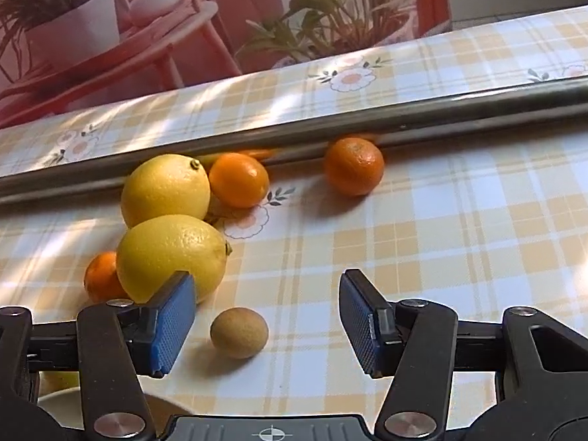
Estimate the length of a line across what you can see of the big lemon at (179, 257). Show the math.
Physical span ≈ 6.1 cm
Edges: (117, 260), (227, 256)
Span in the image = √((227 - 117)² + (260 - 256)²) = 110 px
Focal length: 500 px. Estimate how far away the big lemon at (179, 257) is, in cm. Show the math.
Distance from the camera = focal length × physical span / span in the image = 500 × 6.1 / 110 = 27.7 cm
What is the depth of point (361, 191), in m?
0.298
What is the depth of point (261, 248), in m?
0.299
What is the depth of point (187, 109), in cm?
45.8
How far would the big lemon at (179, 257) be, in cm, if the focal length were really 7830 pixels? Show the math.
Distance from the camera = focal length × physical span / span in the image = 7830 × 6.1 / 110 = 434.2 cm
